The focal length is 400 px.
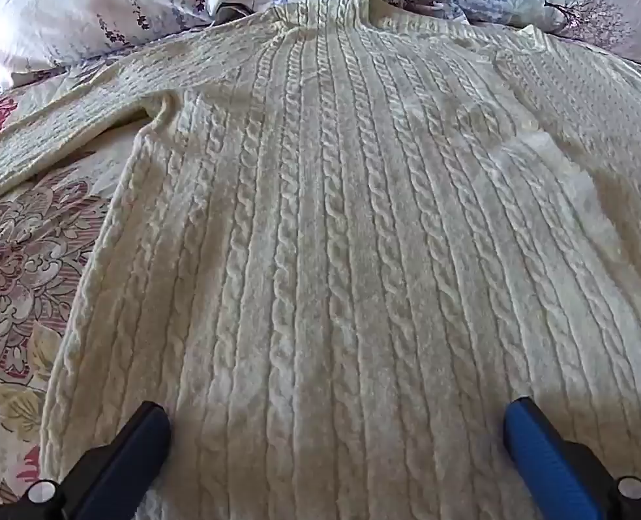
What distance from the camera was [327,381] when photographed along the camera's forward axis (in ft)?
0.359

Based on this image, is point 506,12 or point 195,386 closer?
point 195,386

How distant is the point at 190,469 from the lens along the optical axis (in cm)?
9.4

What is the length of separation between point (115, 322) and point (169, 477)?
56 mm

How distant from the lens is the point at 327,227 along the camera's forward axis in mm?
151

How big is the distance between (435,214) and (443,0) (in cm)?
36.9

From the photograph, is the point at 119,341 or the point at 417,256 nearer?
the point at 119,341

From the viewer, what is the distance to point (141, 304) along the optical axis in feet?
0.422

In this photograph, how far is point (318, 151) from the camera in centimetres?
18.3

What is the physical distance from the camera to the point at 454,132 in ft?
0.650

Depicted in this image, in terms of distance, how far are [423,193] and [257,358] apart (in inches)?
3.76

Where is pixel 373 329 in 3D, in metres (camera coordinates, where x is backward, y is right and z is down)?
(-0.121, 0.016, 0.021)

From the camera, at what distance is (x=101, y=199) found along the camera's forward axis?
0.180m

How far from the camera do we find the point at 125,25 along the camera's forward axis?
0.334 meters

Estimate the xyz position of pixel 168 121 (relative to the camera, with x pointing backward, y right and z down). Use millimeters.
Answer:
(-208, -87, -80)

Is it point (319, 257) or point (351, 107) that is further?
point (351, 107)

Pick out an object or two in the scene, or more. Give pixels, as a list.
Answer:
- cream cable-knit cardigan (341, 236)

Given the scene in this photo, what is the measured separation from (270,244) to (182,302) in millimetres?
38
